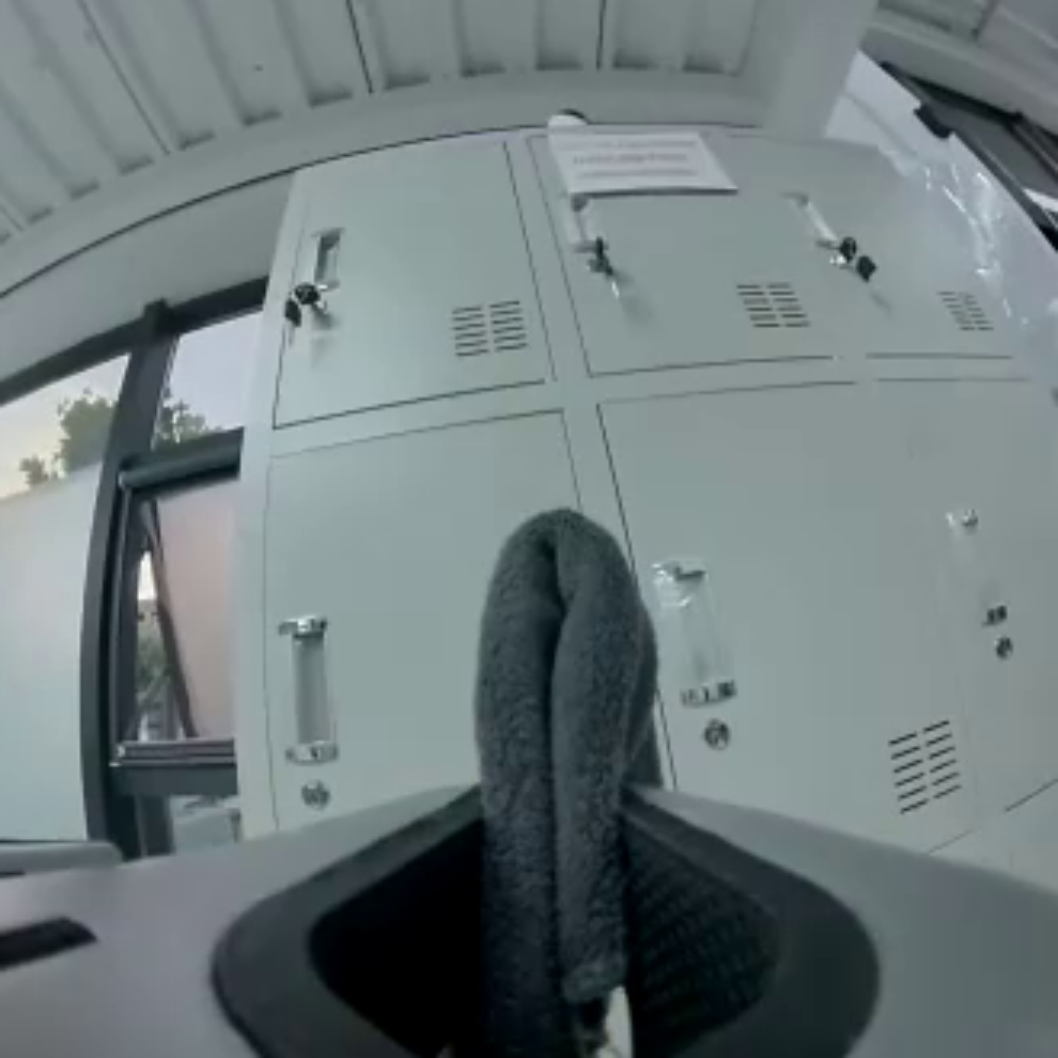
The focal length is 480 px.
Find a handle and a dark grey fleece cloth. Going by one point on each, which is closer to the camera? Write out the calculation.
Handle: pixel (684, 591), depth ≈ 35.9 cm
Dark grey fleece cloth: pixel (569, 662), depth ≈ 10.5 cm
Depths: 10.5 < 35.9
Answer: dark grey fleece cloth
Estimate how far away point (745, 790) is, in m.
0.31
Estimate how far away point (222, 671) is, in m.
1.24
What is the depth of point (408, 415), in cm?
40.5
